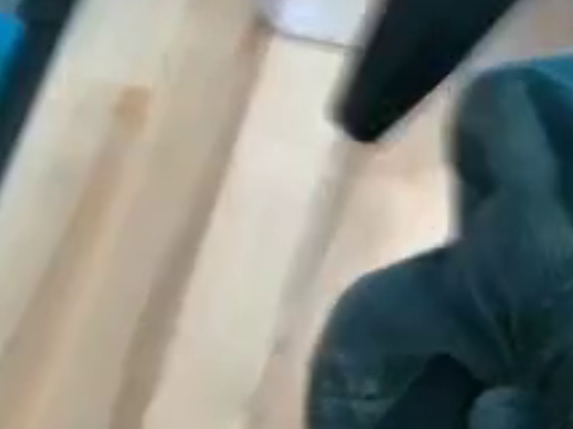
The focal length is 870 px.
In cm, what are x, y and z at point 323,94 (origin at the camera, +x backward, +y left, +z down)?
(-35.1, -1.6, -4.8)

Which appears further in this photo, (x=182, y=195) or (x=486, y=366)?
(x=182, y=195)

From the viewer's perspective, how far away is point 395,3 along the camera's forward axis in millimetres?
100

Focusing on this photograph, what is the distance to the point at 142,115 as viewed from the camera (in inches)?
14.61

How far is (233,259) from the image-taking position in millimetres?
334

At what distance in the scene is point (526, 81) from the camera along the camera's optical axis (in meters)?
0.123

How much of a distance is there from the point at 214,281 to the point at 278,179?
46 mm

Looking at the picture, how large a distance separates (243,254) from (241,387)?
51 mm

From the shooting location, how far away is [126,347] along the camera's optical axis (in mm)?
332

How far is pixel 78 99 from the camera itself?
0.384 metres

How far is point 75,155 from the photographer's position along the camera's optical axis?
37.2cm

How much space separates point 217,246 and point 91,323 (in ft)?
0.181

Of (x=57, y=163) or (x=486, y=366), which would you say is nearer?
(x=486, y=366)

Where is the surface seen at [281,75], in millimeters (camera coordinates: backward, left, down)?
(-361, 1, -57)

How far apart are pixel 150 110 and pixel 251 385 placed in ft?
0.416

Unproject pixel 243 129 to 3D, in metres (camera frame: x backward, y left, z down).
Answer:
(-0.355, 0.016, -0.034)

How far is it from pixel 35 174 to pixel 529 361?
0.311 m

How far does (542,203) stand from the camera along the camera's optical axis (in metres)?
0.106

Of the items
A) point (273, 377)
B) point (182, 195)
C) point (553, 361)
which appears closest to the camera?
point (553, 361)

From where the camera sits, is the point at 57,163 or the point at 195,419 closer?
the point at 195,419

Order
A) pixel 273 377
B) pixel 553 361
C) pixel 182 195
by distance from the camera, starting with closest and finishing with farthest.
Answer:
1. pixel 553 361
2. pixel 273 377
3. pixel 182 195

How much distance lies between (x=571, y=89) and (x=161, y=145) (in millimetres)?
259

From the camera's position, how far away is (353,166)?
0.336m
